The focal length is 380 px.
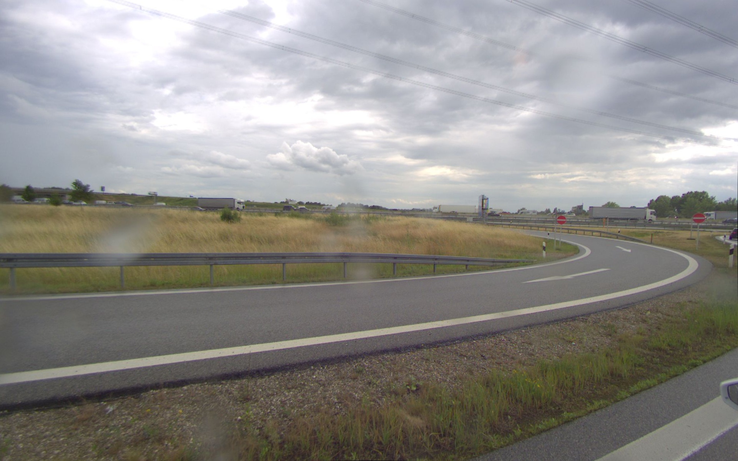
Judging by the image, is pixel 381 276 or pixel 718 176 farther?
pixel 718 176

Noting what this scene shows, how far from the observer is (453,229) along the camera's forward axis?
31681 millimetres

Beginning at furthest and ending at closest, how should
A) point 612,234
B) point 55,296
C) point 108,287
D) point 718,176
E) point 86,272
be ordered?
point 612,234, point 718,176, point 86,272, point 108,287, point 55,296

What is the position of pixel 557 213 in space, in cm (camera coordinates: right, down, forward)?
(1613, -166, 3284)

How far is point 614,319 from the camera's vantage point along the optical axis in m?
6.52

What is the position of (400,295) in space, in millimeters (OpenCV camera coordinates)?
(627, 1312, 8314)

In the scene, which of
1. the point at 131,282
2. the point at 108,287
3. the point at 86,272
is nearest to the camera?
the point at 108,287

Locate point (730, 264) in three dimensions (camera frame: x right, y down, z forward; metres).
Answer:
(15.59, 1.32, 16.43)

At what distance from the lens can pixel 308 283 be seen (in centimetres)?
988

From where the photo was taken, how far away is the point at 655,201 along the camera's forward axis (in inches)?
1195

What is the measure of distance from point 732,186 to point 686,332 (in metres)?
30.5

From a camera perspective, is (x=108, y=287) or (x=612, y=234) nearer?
(x=108, y=287)

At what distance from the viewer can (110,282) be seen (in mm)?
9336

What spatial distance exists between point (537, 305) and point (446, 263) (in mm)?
10296

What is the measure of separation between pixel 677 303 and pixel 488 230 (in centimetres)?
2821

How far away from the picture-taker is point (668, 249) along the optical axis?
29.8 m

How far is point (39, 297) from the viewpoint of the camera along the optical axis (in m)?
7.16

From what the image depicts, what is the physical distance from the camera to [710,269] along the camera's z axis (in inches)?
561

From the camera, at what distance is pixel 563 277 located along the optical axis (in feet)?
38.5

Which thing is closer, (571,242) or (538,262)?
(538,262)

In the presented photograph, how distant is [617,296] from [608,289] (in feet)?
2.74

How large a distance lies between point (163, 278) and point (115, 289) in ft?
10.5

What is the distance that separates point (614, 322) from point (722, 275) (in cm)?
943
